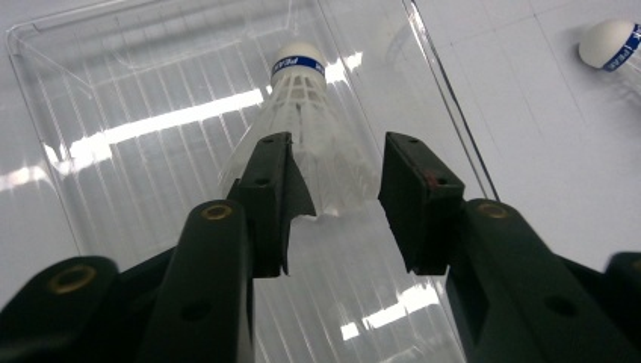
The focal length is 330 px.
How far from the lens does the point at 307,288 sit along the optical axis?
0.192 metres

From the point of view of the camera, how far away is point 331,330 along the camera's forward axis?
0.617 ft

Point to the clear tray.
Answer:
[91,91]

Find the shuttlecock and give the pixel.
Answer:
(301, 127)

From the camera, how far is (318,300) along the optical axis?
0.627 ft

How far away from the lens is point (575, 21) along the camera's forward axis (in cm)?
27.2

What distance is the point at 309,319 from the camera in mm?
185

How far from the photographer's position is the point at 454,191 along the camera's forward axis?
0.081 metres
